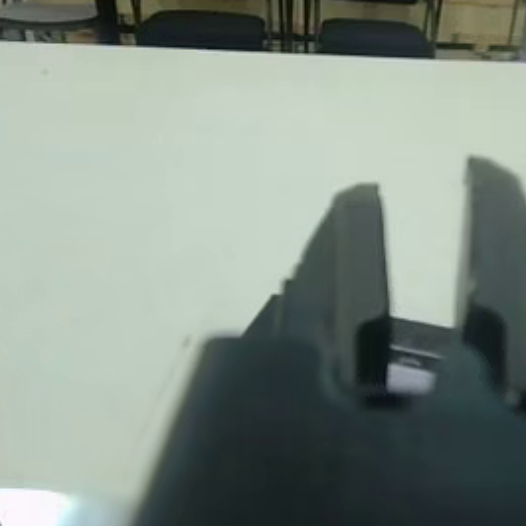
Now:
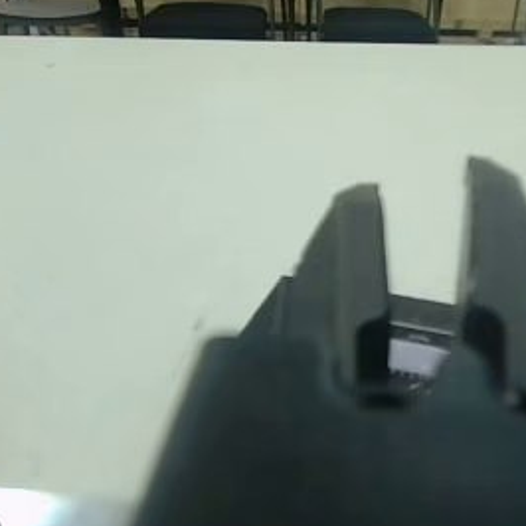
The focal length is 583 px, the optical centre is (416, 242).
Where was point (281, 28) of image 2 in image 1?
[279, 38]
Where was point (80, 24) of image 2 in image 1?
[76, 29]
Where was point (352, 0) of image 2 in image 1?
[351, 12]
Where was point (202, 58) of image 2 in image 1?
[199, 68]
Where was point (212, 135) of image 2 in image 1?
[207, 147]
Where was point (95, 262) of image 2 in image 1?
[85, 275]
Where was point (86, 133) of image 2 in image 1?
[79, 143]
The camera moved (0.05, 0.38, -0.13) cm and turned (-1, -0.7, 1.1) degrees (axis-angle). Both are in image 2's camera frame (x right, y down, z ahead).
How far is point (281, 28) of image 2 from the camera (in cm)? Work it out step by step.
Match in image 1: (279, 38)
Lens distortion: small
Corrected for the turn = (279, 38) rotated by (1, 0.7, -1.1) degrees = (282, 30)
Parallax in y = 30 − 28 = 2 px, too small to triangulate
Estimated depth ≈ 227.7 cm
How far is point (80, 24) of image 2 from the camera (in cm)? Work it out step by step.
Match in image 1: (76, 29)
Lens distortion: small
Corrected for the turn = (76, 29) rotated by (1, 0.7, -1.1) degrees = (79, 25)
Parallax in x = 79 − 80 = -1 px, too small to triangulate
Estimated depth ≈ 191.4 cm
